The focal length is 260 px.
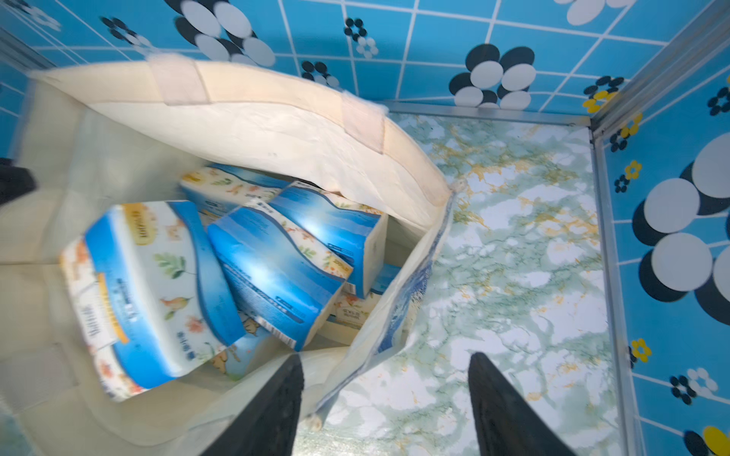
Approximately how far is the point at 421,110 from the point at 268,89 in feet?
1.256

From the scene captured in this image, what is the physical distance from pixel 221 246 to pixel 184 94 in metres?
0.120

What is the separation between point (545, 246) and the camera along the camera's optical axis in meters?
0.439

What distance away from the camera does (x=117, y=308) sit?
186 millimetres

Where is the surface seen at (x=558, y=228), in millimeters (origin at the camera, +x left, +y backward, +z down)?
(-311, -445, 10)

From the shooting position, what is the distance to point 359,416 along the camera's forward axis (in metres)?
0.377

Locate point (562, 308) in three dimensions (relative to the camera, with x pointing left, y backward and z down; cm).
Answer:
(-29.5, -41.2, 12.9)

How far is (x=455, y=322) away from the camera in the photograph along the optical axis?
0.409 meters

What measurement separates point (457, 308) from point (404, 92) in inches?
15.67

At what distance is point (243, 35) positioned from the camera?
439mm

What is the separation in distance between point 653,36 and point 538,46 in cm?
15.1

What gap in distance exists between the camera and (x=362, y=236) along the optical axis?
0.253 meters

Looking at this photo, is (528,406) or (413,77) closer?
(528,406)

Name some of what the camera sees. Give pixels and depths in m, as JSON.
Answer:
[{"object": "canvas bag", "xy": [257, 130], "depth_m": 0.216}, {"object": "tissues", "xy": [272, 257], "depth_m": 0.235}]

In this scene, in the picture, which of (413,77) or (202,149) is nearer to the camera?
(202,149)

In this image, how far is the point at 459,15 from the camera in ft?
1.237

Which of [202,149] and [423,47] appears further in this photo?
[423,47]

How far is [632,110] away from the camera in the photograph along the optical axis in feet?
1.493
